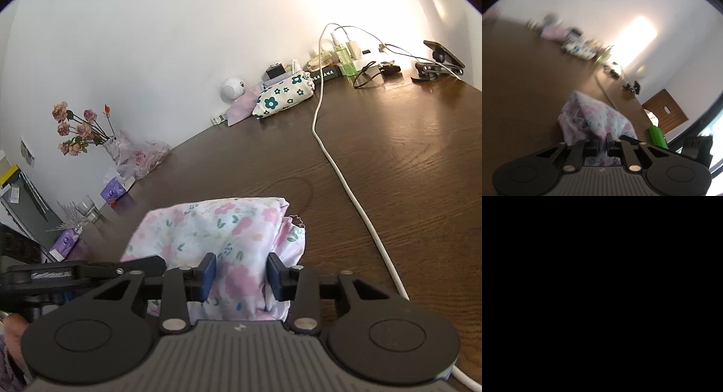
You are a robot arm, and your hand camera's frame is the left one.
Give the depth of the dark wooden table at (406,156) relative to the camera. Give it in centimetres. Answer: 18.4 cm
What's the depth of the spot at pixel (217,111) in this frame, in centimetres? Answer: 84.9 cm
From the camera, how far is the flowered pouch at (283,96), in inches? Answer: 18.9 in
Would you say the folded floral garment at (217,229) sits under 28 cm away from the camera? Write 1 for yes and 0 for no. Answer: 1
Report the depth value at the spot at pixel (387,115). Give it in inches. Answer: 10.1 in
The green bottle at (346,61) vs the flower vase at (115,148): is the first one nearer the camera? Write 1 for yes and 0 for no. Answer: 1
